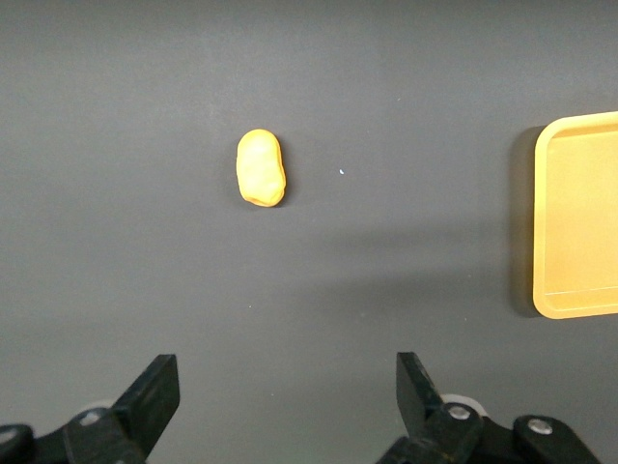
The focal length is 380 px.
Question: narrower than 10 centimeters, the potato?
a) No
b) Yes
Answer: b

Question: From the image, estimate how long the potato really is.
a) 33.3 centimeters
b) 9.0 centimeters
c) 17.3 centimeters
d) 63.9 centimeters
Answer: b

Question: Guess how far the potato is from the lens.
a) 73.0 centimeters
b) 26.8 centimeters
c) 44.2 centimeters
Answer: c

